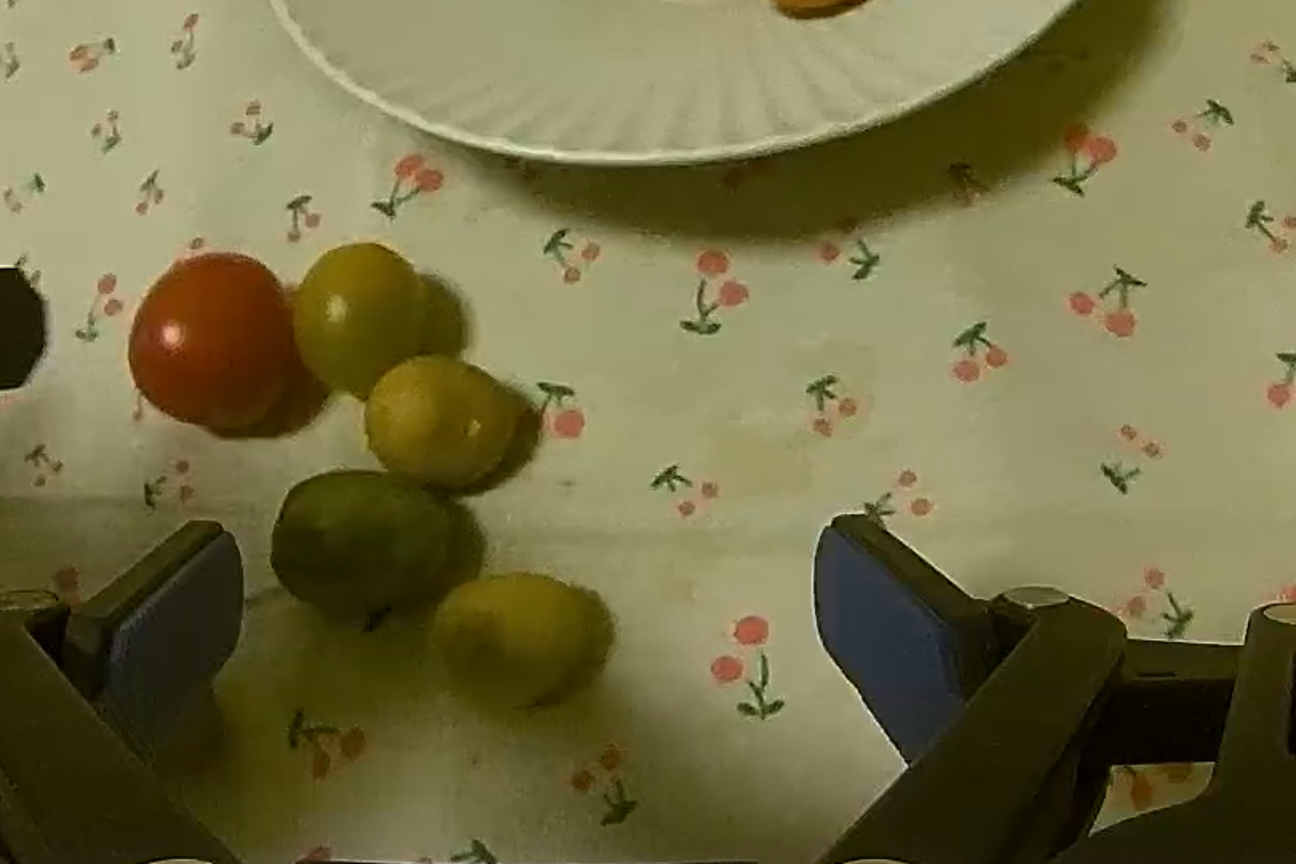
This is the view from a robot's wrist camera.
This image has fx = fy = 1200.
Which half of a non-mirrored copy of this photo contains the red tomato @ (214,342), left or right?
left
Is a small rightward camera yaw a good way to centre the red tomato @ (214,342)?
no
